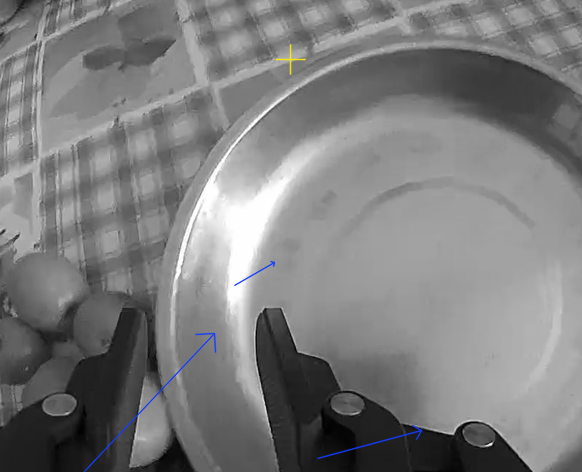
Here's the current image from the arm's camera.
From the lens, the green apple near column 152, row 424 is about 158 mm away.
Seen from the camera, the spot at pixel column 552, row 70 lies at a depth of 177 mm.
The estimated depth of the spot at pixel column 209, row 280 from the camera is 191 mm.
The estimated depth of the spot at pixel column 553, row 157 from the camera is 191 mm.
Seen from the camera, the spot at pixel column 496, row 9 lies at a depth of 231 mm.
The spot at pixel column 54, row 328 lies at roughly 189 mm from the camera.
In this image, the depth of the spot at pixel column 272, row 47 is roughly 248 mm.
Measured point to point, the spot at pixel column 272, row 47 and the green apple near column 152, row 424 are 211 mm apart.
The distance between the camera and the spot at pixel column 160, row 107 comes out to 250 mm.
